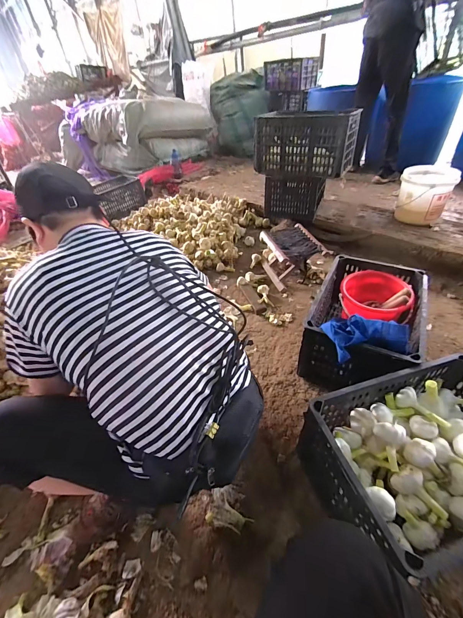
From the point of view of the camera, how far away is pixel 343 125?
1.27m

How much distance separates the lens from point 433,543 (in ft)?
1.74

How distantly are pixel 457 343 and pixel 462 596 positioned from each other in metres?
0.74

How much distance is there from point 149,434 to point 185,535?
1.085 ft

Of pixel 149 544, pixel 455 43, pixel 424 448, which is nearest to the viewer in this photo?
pixel 424 448

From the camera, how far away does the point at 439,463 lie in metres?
0.59

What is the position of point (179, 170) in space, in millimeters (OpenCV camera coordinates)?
(-481, -1281, 2583)

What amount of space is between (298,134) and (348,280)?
82.4 cm

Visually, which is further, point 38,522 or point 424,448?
point 38,522

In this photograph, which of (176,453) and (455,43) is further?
(455,43)

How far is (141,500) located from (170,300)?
20.15 inches

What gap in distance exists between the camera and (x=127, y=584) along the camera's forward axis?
1.966ft

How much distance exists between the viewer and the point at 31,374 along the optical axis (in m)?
0.58

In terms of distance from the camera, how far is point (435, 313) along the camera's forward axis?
113.4 centimetres

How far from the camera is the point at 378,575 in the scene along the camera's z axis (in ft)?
0.96

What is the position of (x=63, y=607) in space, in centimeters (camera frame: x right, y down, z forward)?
(-33.8, 60.0, 56.1)

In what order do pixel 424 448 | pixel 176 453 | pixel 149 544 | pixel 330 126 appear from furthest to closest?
pixel 330 126 > pixel 149 544 > pixel 424 448 > pixel 176 453

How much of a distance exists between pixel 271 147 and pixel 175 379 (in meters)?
1.38

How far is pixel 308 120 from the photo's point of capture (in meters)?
1.33

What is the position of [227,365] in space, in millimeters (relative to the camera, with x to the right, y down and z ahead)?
(-7, 114, 565)

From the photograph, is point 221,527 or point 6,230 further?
point 6,230

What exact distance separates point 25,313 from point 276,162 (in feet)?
4.57

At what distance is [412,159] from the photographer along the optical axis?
85.57 inches
